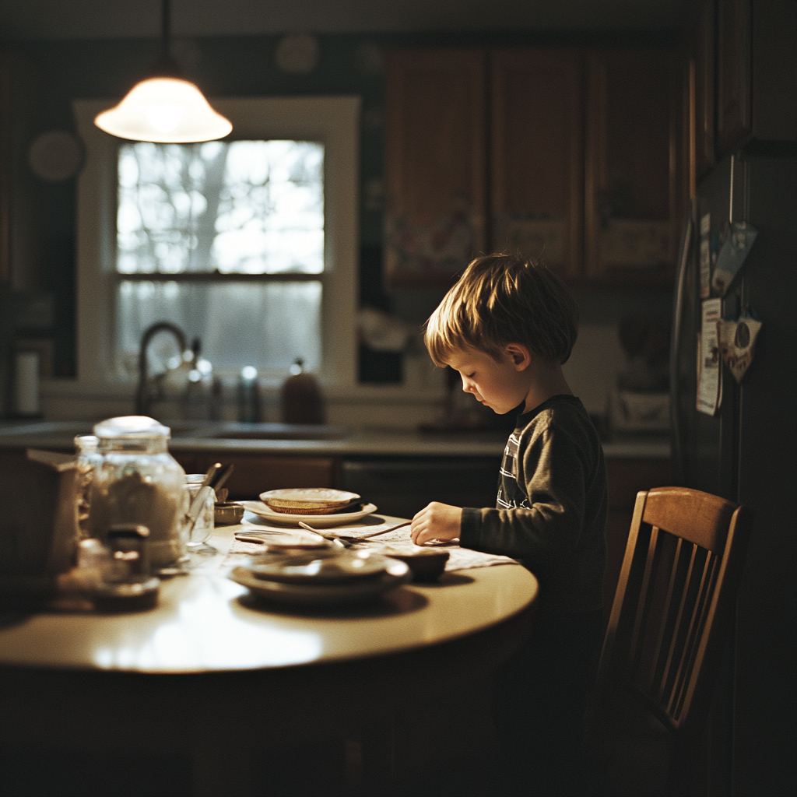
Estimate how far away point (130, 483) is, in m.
1.002
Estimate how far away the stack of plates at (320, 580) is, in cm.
88.3
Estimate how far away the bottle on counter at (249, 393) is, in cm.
327.1
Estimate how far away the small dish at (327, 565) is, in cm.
92.3
